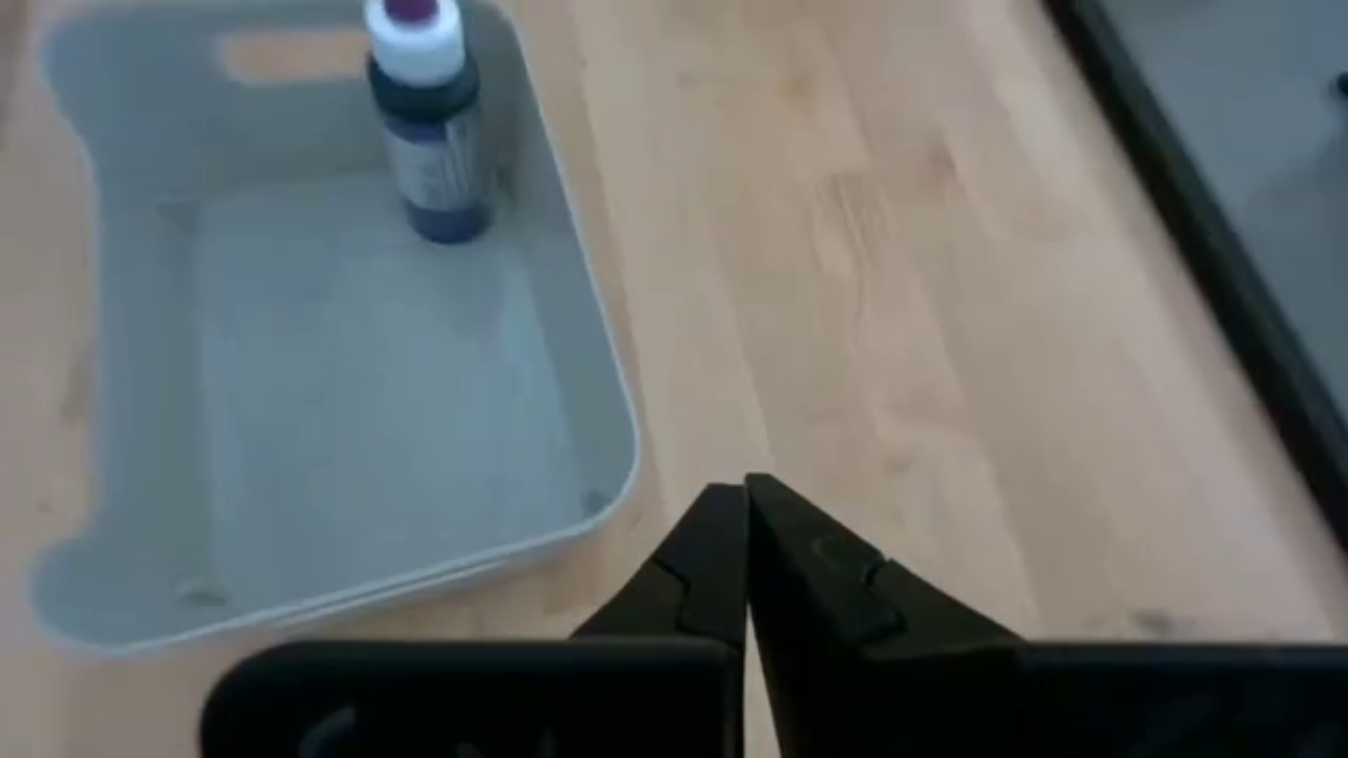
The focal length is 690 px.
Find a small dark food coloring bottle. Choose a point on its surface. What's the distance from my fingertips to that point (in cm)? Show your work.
Where the fingertips would meet: at (744, 499), depth ≈ 10.9 cm
Small dark food coloring bottle: at (424, 70), depth ≈ 20.7 cm
Forward = object depth − fingertip depth = 20.7 − 10.9 = 9.8 cm
Right of the fingertips ≈ -8.7 cm
Down from the fingertips ≈ -11.4 cm
Total distance = √(forward² + right² + down²) = √(9.8² + (-8.7)² + (-11.4)²) = 17.4 cm
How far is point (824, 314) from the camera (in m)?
0.305
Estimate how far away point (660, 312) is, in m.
0.290
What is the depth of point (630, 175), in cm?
31.7
